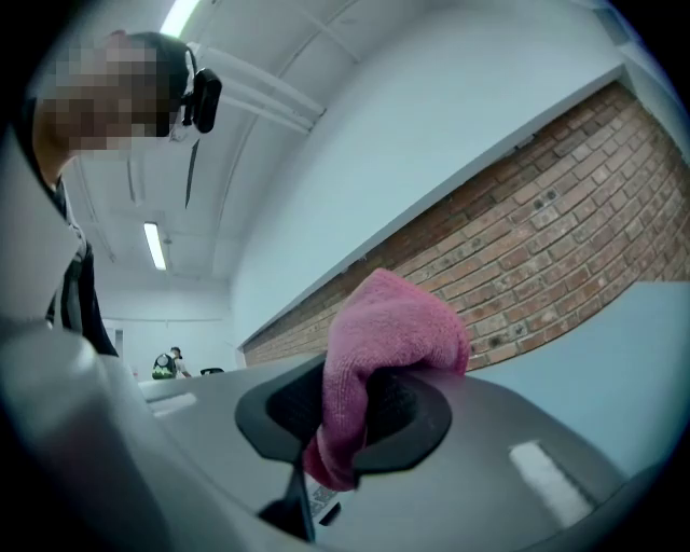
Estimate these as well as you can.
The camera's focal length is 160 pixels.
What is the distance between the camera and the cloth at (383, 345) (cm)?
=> around 7 centimetres
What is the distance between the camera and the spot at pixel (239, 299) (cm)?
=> around 253 centimetres
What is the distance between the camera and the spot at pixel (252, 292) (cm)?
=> around 191 centimetres
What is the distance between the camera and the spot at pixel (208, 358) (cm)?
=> around 256 centimetres
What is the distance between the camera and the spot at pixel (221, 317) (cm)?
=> around 311 centimetres
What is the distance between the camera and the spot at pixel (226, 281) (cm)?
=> around 354 centimetres
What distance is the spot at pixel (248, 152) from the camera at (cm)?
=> around 149 centimetres
